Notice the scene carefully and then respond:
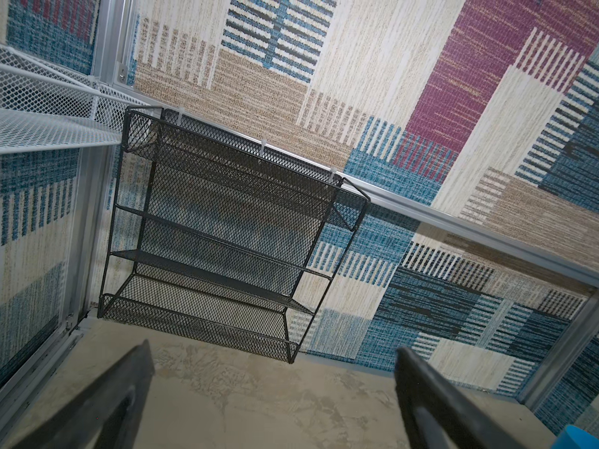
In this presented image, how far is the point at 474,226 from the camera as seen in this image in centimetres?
55.5

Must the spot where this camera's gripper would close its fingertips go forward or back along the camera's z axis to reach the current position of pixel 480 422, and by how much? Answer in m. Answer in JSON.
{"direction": "back", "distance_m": 0.029}

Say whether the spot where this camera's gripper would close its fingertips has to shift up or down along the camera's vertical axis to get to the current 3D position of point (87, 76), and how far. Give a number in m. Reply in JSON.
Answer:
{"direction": "up", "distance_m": 0.227}

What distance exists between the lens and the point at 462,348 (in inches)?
29.10

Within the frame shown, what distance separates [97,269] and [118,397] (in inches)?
20.19

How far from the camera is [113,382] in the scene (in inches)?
2.79

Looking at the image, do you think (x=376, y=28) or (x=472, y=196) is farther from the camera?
(x=472, y=196)

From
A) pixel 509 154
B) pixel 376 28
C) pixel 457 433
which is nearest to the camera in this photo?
pixel 457 433

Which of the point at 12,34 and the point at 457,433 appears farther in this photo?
the point at 12,34

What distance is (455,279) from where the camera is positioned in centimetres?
66.2

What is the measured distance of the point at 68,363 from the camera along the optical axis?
356 mm

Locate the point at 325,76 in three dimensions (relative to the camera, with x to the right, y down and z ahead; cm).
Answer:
(4.2, -24.1, 43.8)

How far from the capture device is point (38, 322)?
38.1cm

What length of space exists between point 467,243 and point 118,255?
2.325ft

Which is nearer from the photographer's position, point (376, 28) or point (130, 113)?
point (130, 113)

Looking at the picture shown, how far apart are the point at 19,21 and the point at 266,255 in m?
0.42

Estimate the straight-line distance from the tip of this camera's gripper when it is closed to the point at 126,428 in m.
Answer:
0.05

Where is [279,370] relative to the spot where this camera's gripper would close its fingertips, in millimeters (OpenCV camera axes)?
(-34, 232, 426)

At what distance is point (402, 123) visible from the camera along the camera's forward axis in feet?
1.62

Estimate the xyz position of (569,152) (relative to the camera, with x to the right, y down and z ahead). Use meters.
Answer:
(0.555, -0.141, 0.588)

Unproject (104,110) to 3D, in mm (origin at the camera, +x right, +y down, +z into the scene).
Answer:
(-280, -153, 327)

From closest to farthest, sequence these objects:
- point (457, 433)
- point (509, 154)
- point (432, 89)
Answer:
1. point (457, 433)
2. point (432, 89)
3. point (509, 154)

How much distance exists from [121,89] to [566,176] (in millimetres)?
886

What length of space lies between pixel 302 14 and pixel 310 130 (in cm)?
16.7

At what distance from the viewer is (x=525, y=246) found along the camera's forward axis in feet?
1.97

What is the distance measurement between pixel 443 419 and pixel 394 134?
19.49 inches

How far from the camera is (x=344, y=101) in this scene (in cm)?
45.9
